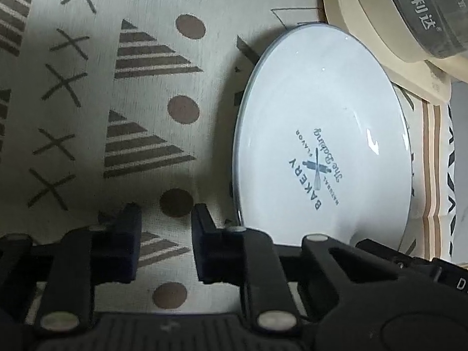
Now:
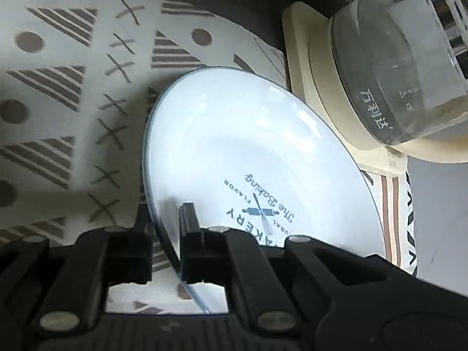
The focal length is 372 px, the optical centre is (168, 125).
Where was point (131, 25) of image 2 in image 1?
out of view
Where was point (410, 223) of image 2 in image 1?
[450, 165]
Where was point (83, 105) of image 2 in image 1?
out of view
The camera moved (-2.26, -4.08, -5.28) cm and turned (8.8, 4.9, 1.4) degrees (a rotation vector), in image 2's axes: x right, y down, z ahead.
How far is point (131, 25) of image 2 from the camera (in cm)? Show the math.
In image 1: out of view, so can't triangulate
Estimated depth ≈ 25.2 cm
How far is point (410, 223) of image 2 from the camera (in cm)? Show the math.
In image 1: (450, 165)
Lens distortion: too large to triangulate
Estimated depth ≈ 41.9 cm
